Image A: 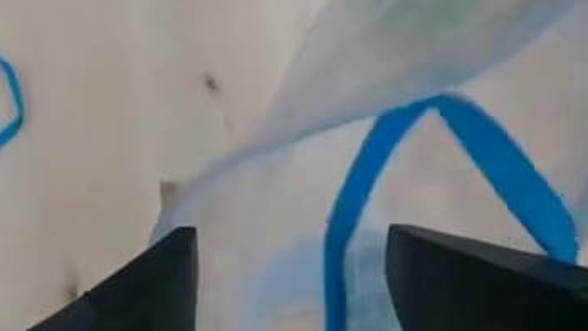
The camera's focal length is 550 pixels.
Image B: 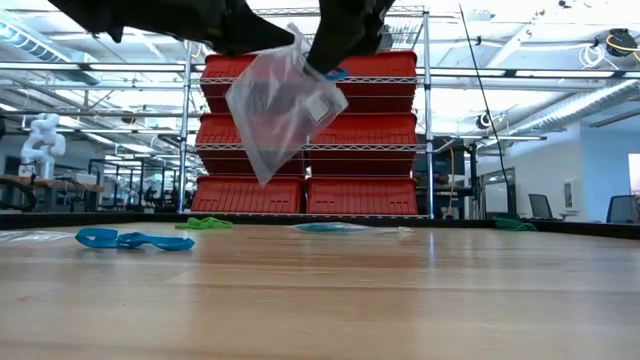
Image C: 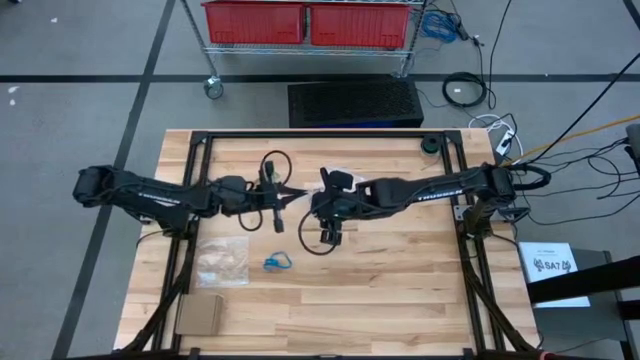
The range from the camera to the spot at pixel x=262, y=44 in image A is 13.6 in.
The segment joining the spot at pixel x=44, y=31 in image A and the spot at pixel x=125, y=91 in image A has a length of 2.4 in.
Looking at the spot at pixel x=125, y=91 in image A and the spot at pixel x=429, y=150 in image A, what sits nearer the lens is the spot at pixel x=125, y=91 in image A.
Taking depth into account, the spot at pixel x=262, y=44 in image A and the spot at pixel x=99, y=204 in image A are 5.6 in apart.
